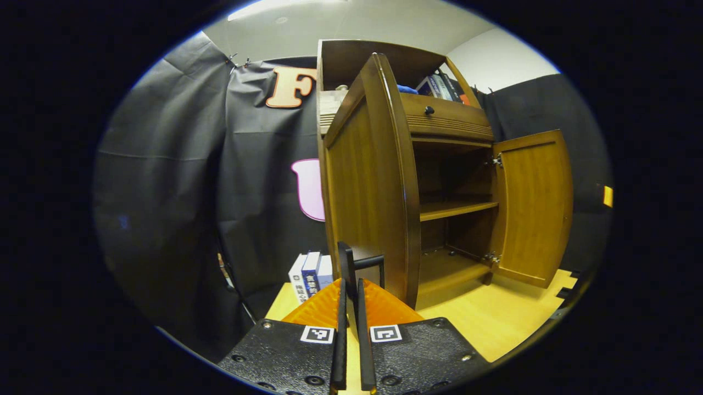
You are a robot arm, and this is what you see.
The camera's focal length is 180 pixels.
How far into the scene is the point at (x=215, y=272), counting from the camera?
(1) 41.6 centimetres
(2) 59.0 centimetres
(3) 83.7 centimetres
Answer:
1
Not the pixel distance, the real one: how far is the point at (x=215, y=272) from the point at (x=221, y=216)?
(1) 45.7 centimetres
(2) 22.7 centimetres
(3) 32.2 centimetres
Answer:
2
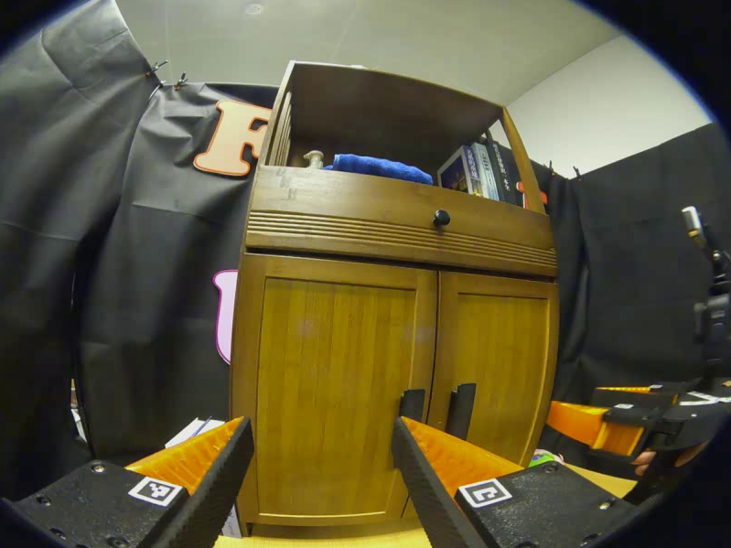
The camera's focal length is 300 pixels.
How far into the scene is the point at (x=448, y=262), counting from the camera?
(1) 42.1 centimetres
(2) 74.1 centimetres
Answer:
1
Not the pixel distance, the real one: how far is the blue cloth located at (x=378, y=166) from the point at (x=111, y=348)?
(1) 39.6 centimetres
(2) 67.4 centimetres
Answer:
2
